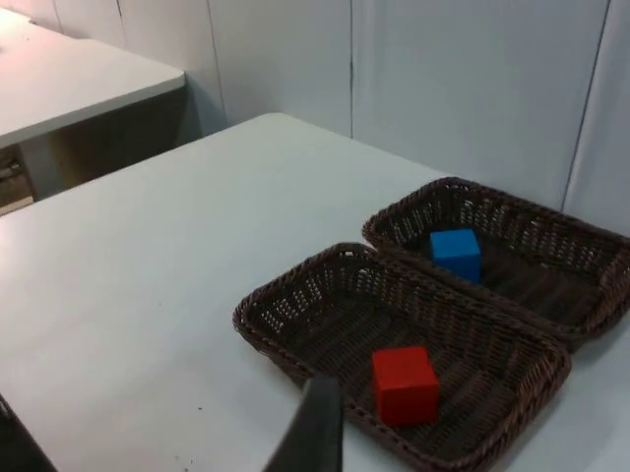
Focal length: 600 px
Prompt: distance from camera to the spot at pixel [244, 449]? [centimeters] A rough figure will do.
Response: 55 cm.

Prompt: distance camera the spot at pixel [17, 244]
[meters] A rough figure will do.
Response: 0.85 m.

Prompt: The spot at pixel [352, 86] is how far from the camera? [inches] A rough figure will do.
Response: 41 in.

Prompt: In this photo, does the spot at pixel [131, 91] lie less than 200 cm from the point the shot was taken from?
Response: Yep.

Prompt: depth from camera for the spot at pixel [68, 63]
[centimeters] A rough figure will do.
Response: 148 cm.

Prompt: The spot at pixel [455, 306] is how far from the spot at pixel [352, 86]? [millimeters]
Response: 543 mm.

